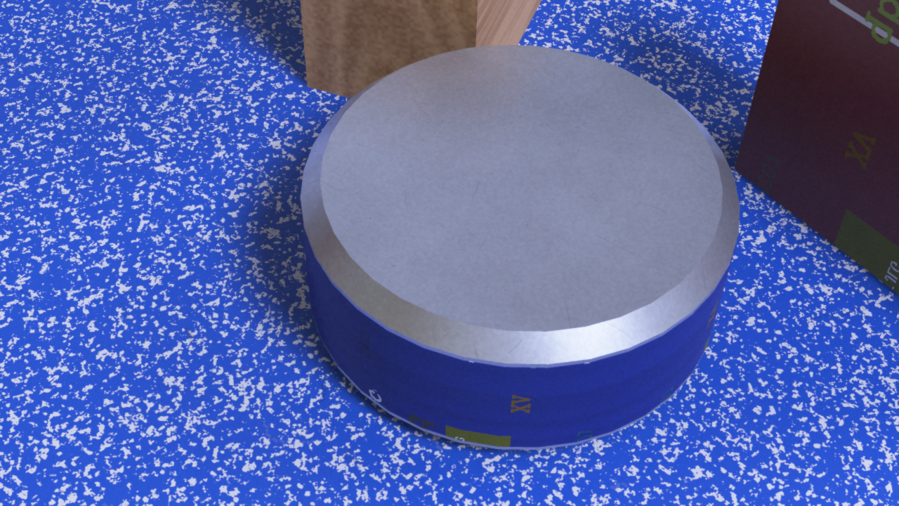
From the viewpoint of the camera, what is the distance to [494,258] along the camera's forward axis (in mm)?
233

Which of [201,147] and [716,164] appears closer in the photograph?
[716,164]

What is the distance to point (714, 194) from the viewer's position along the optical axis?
24.4cm

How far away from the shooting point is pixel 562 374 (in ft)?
0.738

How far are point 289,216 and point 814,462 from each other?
0.123 meters

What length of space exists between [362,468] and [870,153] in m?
0.120

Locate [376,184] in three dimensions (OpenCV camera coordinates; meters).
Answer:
(-0.014, -0.013, 0.244)

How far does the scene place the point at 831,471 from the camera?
24.5cm

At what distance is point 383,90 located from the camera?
0.262 m

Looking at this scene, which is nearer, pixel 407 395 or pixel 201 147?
pixel 407 395

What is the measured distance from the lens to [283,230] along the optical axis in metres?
0.283

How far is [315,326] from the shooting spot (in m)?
0.266

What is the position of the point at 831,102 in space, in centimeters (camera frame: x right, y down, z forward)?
(7.8, -3.1, 26.3)

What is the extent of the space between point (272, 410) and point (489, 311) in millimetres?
54

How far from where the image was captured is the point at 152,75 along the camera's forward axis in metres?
0.317

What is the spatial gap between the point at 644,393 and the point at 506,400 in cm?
2.8

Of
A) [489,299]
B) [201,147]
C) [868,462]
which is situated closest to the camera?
[489,299]

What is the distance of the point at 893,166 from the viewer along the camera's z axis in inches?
10.15

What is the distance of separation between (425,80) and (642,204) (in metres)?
0.054

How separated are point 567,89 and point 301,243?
0.067 meters

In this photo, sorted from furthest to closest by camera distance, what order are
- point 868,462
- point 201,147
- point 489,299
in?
point 201,147, point 868,462, point 489,299

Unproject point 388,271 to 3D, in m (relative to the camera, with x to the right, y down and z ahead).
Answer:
(-0.011, 0.003, 0.230)

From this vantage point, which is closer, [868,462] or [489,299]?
[489,299]
